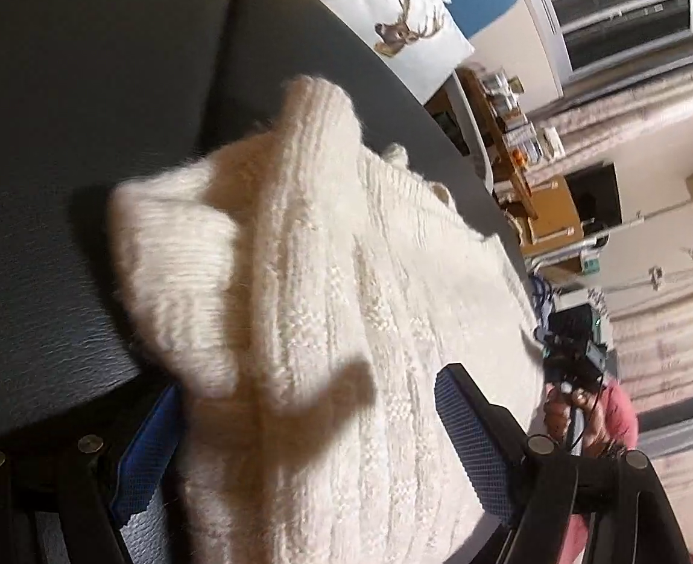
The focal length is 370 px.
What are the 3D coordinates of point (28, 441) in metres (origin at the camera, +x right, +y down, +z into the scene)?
(-0.090, 0.048, 0.070)

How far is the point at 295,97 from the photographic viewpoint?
15.4 centimetres

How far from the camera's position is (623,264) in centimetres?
247.1

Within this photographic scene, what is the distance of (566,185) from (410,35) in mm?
1872

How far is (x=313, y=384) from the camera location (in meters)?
0.113

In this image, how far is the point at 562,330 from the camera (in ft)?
1.545

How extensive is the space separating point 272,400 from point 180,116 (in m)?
0.128

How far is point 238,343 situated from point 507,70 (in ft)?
5.497

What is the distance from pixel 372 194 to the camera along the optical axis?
0.205m

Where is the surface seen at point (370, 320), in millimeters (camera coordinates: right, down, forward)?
(10, 16, 151)

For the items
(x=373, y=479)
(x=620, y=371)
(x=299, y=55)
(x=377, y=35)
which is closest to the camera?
(x=373, y=479)

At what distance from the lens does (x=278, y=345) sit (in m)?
0.111

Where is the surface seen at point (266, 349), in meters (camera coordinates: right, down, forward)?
(-0.024, 0.020, 0.109)

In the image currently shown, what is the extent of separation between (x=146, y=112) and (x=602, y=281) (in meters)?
3.343

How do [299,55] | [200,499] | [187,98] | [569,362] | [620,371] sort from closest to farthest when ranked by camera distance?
[200,499] → [187,98] → [299,55] → [569,362] → [620,371]

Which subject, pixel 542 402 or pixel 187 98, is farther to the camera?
pixel 542 402

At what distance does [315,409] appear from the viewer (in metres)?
0.111

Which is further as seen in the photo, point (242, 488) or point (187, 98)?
point (187, 98)

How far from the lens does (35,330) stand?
8.1 centimetres

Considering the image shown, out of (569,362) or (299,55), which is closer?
(299,55)

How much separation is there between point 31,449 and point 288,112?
0.162 m

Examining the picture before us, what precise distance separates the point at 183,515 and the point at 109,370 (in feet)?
0.184

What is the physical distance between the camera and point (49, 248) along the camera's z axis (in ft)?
0.293
